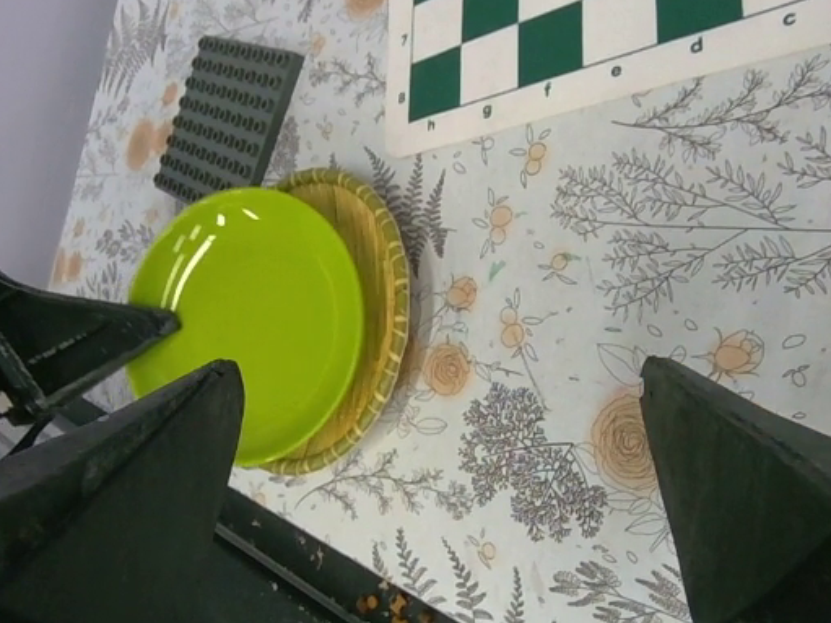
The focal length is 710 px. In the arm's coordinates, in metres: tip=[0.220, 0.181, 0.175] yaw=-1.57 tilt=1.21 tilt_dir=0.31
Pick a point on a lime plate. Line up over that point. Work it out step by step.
Lime plate: pixel (247, 269)
Spot straight below the gripper: (715, 409)
Offset right in the image ≈ -0.246 m
Offset up in the image ≈ 0.088 m
Image right, in the arm's axes = (cos(yaw), sin(yaw)) = (cos(-1.57), sin(-1.57)) = (0.001, -1.000)
Image up, in the arm's axes = (-sin(yaw), cos(yaw)) = (1.000, 0.001)
Move = offset right × image right + offset up × image up = -0.246 × (0.001, -1.000) + 0.088 × (1.000, 0.001) = (0.088, 0.246) m
Target = tip + move = (0.220, 0.181) + (0.088, 0.246) = (0.308, 0.427) m
Distance to move = √(0.088² + 0.246²) = 0.261 m
Lined up before moving (within 0.02 m)? 0.261 ≥ 0.02, so no
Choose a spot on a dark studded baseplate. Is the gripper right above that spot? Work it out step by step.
Dark studded baseplate: pixel (233, 103)
Spot straight below the gripper: (715, 409)
Offset right in the image ≈ -0.319 m
Offset up in the image ≈ 0.230 m
Image right, in the arm's axes = (cos(yaw), sin(yaw)) = (cos(-1.57), sin(-1.57)) = (0.001, -1.000)
Image up, in the arm's axes = (-sin(yaw), cos(yaw)) = (1.000, 0.001)
Move = offset right × image right + offset up × image up = -0.319 × (0.001, -1.000) + 0.230 × (1.000, 0.001) = (0.230, 0.319) m
Target = tip + move = (0.220, 0.181) + (0.230, 0.319) = (0.450, 0.500) m
Distance to move = √(0.230² + 0.319²) = 0.393 m
Lined up (within 0.02 m)? 0.393 ≥ 0.02, so no
